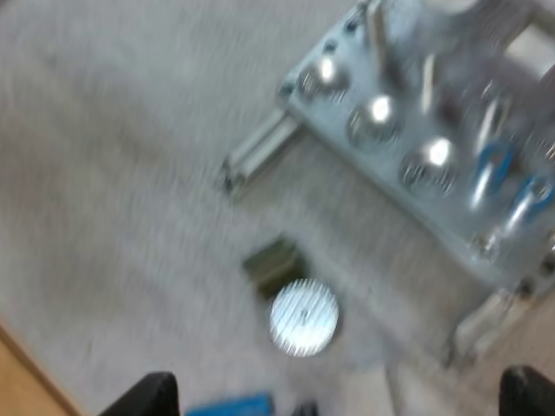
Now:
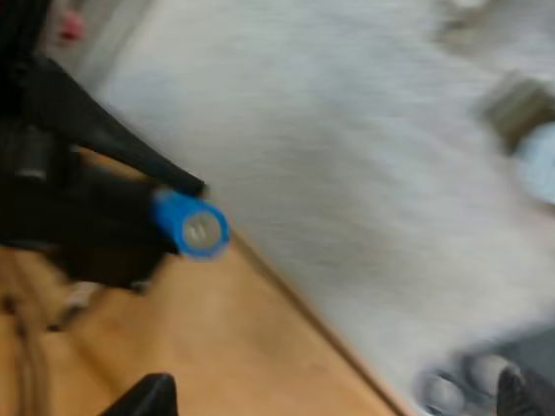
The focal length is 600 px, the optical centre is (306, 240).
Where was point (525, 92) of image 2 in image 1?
[281, 249]
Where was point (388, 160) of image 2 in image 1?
[166, 276]
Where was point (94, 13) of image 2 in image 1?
out of view
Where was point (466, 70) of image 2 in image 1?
[236, 207]
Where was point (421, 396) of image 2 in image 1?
out of view
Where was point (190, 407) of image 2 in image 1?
out of view
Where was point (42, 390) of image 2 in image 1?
out of view
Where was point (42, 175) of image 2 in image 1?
out of view
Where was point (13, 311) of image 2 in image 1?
out of view
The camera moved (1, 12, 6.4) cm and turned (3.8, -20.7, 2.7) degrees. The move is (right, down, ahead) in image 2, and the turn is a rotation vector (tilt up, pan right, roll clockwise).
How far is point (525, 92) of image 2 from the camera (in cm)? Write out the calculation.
Match in image 1: (281, 249)
Lens distortion: small
With the camera's turn undone = (281, 249) rotated by (-3.8, 20.7, -2.7) degrees = (506, 287)
Disparity in y = 287 − 92 = 195 px
Pixels from centre = 287 − 240 = 47 px
Depth = (focal length × move down − pixels from centre × move ahead) ÷ disparity = (600 × 12 − 47 × 6.4) ÷ 195 = (7200 − 300.8) ÷ 195 = 6899.2 ÷ 195 = 35.4 cm
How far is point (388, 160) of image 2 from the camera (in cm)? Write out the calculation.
Match in image 1: (166, 276)
Lens distortion: small
With the camera's turn undone = (166, 276) rotated by (-3.8, 20.7, -2.7) degrees = (388, 317)
Disparity in y = 317 − 160 = 157 px
Pixels from centre = 317 − 240 = 77 px
Depth = (focal length × move down − pixels from centre × move ahead) ÷ disparity = (600 × 12 − 77 × 6.4) ÷ 157 = (7200 − 492.8) ÷ 157 = 6707.2 ÷ 157 = 42.7 cm
